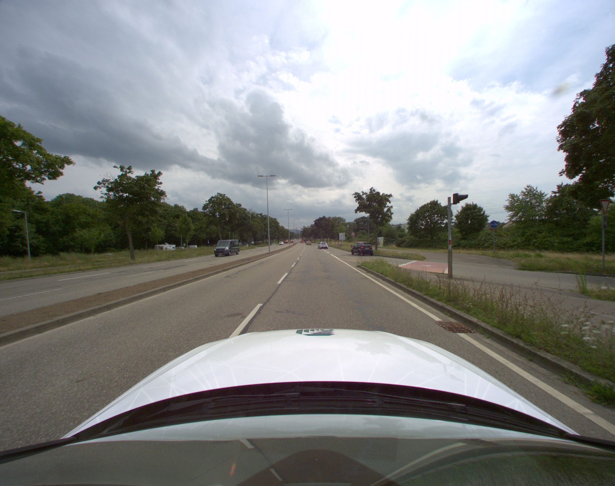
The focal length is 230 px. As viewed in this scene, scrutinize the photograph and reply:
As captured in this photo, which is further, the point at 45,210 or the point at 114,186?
the point at 45,210

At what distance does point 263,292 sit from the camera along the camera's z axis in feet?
22.8

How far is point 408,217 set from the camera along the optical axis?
195 feet

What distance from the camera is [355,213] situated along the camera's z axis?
31.2 m

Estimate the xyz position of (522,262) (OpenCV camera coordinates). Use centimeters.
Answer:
(1195, 118, 1306)

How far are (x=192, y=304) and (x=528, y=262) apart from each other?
16.7 meters

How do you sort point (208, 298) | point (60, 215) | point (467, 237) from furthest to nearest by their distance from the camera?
1. point (467, 237)
2. point (60, 215)
3. point (208, 298)

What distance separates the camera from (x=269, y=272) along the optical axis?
1204 cm

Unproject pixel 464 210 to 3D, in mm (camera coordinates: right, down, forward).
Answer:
(34728, -7032, 52278)

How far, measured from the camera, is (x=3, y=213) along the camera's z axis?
25.9 metres

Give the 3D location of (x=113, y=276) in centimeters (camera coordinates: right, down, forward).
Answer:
(-1098, 191, 1274)

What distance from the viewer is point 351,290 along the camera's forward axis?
7.28 meters

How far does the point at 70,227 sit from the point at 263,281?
47282 mm

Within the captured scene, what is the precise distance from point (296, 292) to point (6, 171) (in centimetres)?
2059

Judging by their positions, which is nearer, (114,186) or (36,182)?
(36,182)

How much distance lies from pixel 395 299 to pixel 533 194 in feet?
178

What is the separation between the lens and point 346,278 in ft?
31.1

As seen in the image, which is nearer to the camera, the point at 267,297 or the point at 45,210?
the point at 267,297

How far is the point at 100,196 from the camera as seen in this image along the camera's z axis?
22.4m

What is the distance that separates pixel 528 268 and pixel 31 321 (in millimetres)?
19233

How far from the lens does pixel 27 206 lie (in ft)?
108

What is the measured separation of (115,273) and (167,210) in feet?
227

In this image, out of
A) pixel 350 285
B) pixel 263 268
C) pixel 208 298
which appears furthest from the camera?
pixel 263 268
